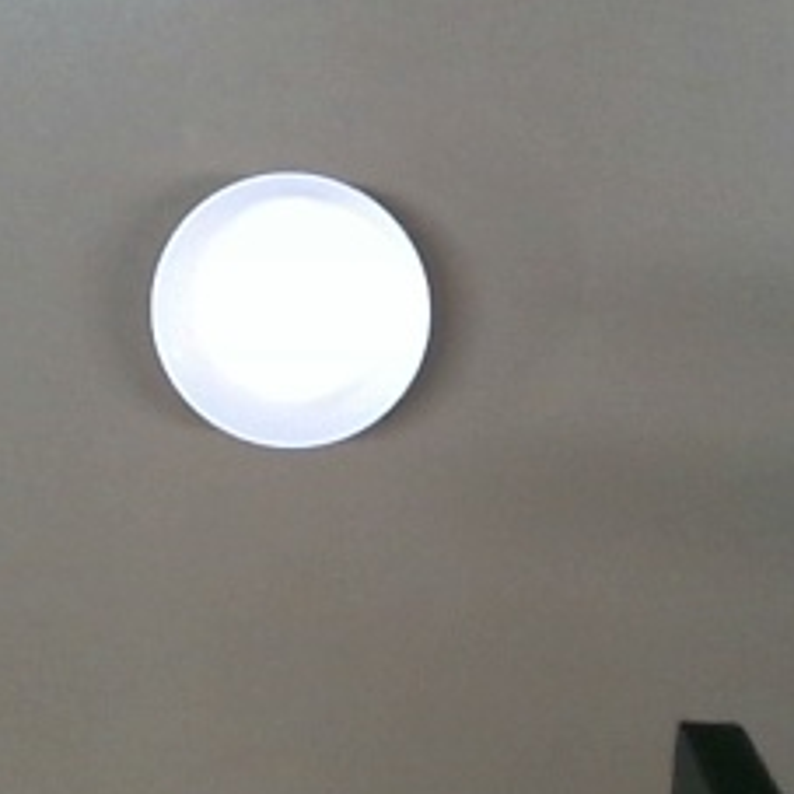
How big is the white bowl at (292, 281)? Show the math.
Physical size ≈ 12.3 cm
Edges: (152, 309), (428, 309)
Size in pixels = 428 − 152 = 276 px
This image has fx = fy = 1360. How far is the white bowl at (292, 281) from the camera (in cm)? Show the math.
Depth = focal length × physical size / size in pixels = 1360 × 12.3 / 276 = 60.6 cm
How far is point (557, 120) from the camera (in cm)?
61.3
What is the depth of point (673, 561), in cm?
64.0
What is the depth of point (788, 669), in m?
0.645
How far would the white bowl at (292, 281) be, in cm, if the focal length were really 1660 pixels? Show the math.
Depth = focal length × physical size / size in pixels = 1660 × 12.3 / 276 = 74.0 cm
